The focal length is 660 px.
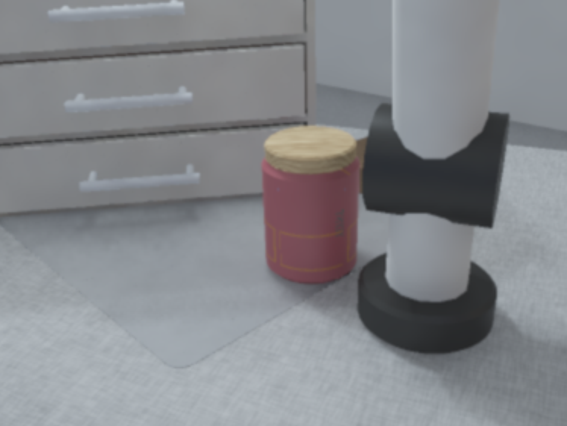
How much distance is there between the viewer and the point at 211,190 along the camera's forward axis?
0.73m

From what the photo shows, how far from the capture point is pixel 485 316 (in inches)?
19.69

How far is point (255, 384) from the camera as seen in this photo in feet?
1.56

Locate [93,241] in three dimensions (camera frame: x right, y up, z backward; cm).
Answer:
(-19.7, -3.0, -66.8)

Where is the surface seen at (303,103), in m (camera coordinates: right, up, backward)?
(0.021, 0.116, -0.697)

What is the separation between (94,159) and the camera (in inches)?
27.34

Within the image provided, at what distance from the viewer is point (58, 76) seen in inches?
25.58

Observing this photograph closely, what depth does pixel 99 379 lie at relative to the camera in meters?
0.48

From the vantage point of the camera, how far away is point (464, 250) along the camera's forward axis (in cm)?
49.3

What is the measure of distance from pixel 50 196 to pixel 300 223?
1.018ft

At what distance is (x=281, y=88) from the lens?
68.6cm

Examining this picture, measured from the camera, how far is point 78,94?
0.66m

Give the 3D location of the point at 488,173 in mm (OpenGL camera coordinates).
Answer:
(134, 26, -436)
